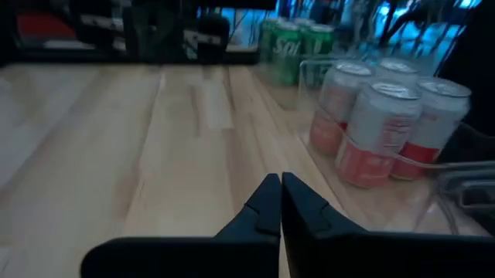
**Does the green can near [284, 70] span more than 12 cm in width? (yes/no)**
no

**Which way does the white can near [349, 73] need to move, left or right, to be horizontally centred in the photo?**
left

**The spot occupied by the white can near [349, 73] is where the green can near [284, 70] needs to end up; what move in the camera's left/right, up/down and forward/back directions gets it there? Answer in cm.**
right 4.7 cm, down 7.1 cm and back 24.3 cm

